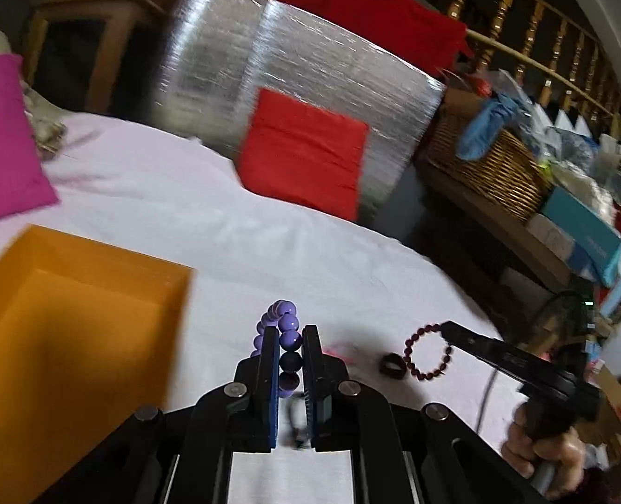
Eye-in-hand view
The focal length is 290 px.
camera range to the spot at pixel x=396, y=198 ... 1124mm
the spot at pixel x=190, y=197 depth (from camera) ... 503mm
range to the spot at pixel x=199, y=52 ... 722mm
the spot at pixel x=365, y=341 z-depth ... 360mm
the spot at pixel x=322, y=445 distance to camera ... 62mm
the spot at pixel x=117, y=315 z distance from camera ... 226mm
